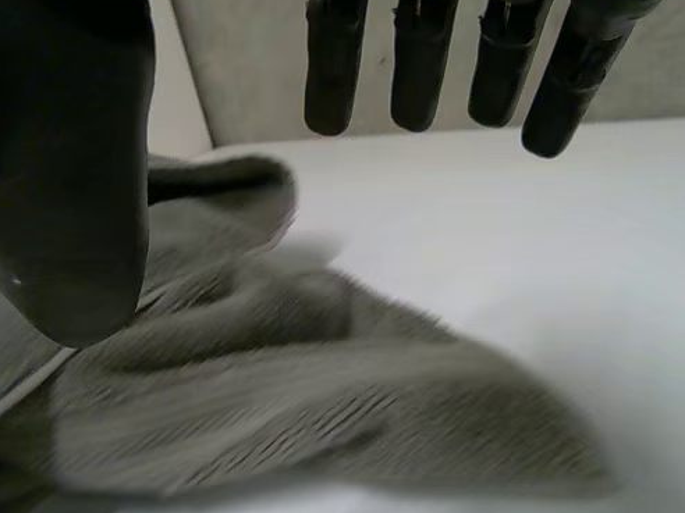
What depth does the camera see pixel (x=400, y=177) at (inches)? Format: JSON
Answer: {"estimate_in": 24.1}
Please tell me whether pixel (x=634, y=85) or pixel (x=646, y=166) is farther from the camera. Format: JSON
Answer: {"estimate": "pixel (x=634, y=85)"}
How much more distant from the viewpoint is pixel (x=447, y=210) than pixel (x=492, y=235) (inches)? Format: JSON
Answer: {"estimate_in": 2.6}
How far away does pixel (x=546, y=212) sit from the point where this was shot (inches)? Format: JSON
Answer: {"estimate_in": 17.8}
